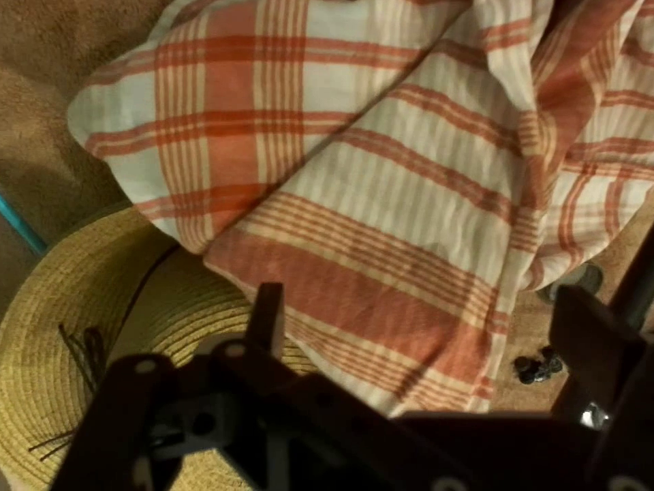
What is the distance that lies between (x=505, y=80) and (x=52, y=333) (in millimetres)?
275

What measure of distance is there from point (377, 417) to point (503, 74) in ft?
0.523

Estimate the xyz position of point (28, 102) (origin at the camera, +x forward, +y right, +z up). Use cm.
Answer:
(25.9, -15.5, 7.4)

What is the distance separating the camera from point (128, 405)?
3.71 inches

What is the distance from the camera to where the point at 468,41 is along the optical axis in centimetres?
20.5

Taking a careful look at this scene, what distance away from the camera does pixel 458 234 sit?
22.8cm

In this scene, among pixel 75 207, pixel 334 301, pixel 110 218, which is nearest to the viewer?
pixel 334 301

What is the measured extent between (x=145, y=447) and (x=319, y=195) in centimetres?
14.5

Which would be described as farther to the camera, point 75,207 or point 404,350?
point 75,207

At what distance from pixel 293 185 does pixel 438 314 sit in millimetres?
90

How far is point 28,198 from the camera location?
284 mm

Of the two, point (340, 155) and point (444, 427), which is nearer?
point (444, 427)

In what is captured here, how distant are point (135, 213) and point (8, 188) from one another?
0.275 ft

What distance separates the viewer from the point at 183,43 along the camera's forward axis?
19.7 centimetres

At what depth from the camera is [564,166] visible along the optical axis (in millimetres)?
282

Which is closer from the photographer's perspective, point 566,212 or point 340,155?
point 340,155

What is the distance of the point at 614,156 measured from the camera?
11.57 inches

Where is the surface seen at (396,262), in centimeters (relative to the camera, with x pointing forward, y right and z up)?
(22.9, 3.2, -0.8)

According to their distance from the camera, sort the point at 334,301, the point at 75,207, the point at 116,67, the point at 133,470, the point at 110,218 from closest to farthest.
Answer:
the point at 133,470, the point at 116,67, the point at 334,301, the point at 110,218, the point at 75,207

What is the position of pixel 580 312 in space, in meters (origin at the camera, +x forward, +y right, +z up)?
(0.142, 0.072, -0.019)

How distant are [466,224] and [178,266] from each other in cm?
15.5

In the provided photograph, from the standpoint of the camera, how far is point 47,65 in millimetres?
252

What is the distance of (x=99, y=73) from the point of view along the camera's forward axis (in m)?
0.204
